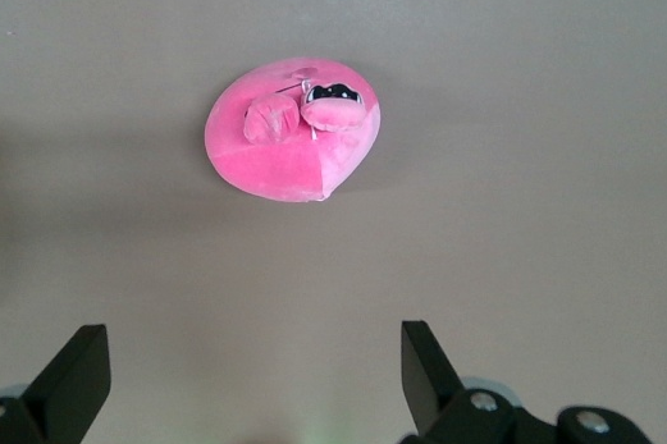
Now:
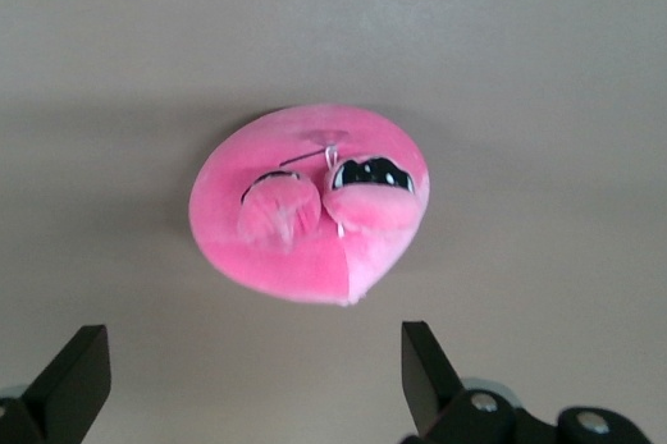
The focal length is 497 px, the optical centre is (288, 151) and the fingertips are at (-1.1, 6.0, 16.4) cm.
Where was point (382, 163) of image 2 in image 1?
[339, 86]
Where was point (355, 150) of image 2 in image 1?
[322, 81]
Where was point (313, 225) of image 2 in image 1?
[294, 125]
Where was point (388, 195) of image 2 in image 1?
[343, 103]
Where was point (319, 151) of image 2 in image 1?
[297, 84]
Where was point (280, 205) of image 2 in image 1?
[271, 109]
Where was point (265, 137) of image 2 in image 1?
[259, 78]
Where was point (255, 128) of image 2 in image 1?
[252, 74]
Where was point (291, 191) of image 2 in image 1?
[278, 100]
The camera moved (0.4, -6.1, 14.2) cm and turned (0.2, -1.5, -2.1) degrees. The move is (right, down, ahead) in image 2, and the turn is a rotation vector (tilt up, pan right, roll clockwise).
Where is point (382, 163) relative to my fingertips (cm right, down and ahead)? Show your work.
In image 1: (339, 86)
Lens distortion: small
Corrected for the turn = (339, 86) rotated by (-0.2, 1.5, 2.1) degrees = (354, 90)
Shift in y = 90 - 163 = -73 px
Pixels from centre = 90 - 151 = -61 px
Depth = (focal length * move down - pixels from centre * move ahead) / shift = (497 * (-6.1) - (-61) * 14.2) / (-73) = (-3031.7 - (-866.2)) / (-73) = -2165.5 / (-73) = 29.7 cm
Right of the camera = (x - centre x) * depth / focal length = (382 - 288) * 29.7 / 497 = 5.6 cm
Down from the camera = (y - centre y) * depth / focal length = (163 - 151) * 29.7 / 497 = 0.7 cm
From the fingertips = (right, down, depth) - fingertips = (5.6, 0.7, 29.7) - (-1.1, 6.0, 16.4) = (6.7, -5.3, 13.3) cm
Between the fingers? no
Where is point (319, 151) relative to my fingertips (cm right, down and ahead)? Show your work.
In image 1: (297, 84)
Lens distortion: small
Corrected for the turn = (297, 84) rotated by (-0.2, 1.5, 2.1) degrees = (312, 86)
Shift in y = 86 - 151 = -65 px
Pixels from centre = 86 - 151 = -65 px
Depth = (focal length * move down - pixels from centre * move ahead) / shift = (497 * (-6.1) - (-65) * 14.2) / (-65) = (-3031.7 - (-923)) / (-65) = -2108.7 / (-65) = 32.4 cm
Right of the camera = (x - centre x) * depth / focal length = (319 - 288) * 32.4 / 497 = 2.0 cm
Down from the camera = (y - centre y) * depth / focal length = (151 - 151) * 32.4 / 497 = 0.0 cm
From the fingertips = (right, down, depth) - fingertips = (2.0, 0.0, 32.4) - (-1.1, 6.0, 16.4) = (3.1, -6.0, 16.0) cm
Between the fingers? no
